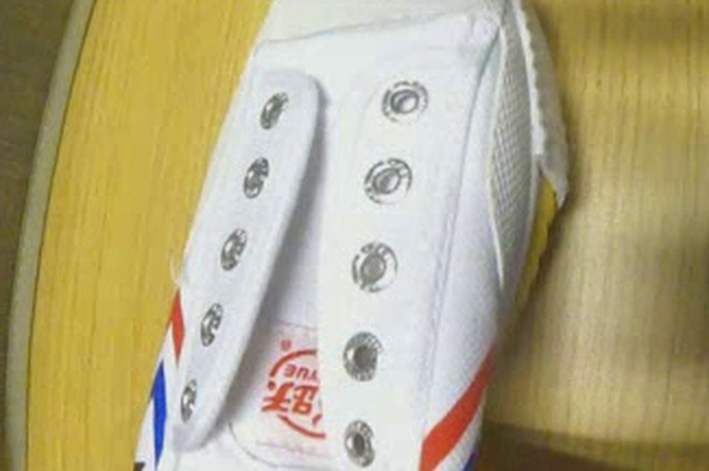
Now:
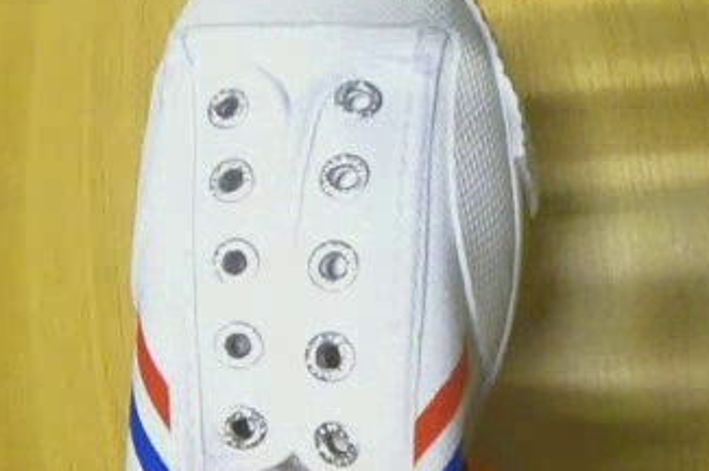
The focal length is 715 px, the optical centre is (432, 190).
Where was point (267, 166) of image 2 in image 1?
moved
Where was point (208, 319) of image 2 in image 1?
moved
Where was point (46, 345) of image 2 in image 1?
hidden
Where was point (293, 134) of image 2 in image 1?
moved
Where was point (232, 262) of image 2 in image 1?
moved
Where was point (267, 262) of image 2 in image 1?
moved
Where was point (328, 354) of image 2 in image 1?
moved
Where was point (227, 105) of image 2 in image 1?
moved
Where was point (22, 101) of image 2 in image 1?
out of view
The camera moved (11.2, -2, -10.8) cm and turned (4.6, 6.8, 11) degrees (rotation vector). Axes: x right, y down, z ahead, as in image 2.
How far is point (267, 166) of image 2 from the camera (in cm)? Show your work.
Same point in image 1: it moved, so can't triangulate
Estimated depth ≈ 12.8 cm
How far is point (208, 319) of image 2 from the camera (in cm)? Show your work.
Same point in image 1: it moved, so can't triangulate
Estimated depth ≈ 12.5 cm
